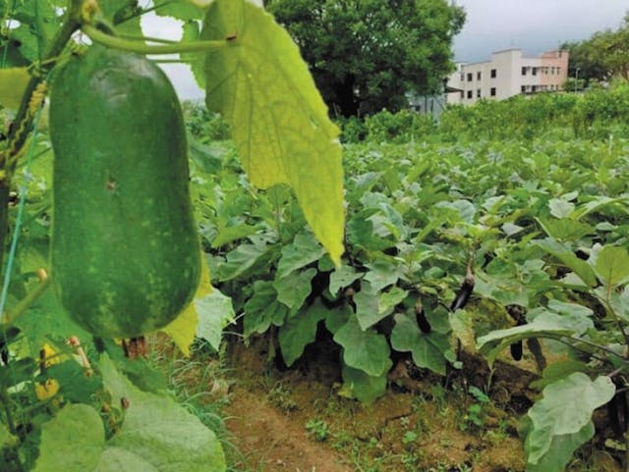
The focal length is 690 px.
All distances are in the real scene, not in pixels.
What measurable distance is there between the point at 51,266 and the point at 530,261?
210 centimetres

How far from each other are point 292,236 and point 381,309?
0.72 metres

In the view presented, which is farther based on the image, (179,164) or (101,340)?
(101,340)

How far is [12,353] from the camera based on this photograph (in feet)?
5.27

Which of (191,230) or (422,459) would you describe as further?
(422,459)

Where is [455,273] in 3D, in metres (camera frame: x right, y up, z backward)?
(0.55, -0.15, -2.69)

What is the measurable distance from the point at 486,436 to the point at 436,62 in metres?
30.5

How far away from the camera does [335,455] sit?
8.25 feet

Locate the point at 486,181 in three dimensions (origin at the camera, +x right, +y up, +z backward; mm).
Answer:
(987, 315, -3943)

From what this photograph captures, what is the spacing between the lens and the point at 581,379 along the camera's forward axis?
5.88 feet

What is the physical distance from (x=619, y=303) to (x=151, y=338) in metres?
2.04

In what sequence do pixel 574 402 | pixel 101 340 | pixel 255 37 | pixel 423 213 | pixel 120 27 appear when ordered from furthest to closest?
1. pixel 423 213
2. pixel 574 402
3. pixel 101 340
4. pixel 120 27
5. pixel 255 37

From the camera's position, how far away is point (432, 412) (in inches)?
102

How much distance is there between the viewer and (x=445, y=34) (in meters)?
31.8

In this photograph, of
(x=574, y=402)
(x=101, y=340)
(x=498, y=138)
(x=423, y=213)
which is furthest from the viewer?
(x=498, y=138)

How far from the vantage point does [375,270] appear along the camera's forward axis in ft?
7.97

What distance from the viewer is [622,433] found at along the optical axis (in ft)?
6.87

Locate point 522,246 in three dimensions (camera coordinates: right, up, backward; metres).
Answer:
(0.78, -0.04, -2.60)

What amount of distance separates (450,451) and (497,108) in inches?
680

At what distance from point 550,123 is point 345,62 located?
567 inches

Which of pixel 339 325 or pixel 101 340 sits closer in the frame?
pixel 101 340

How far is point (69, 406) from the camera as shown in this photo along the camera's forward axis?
0.88 meters

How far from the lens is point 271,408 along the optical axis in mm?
2863
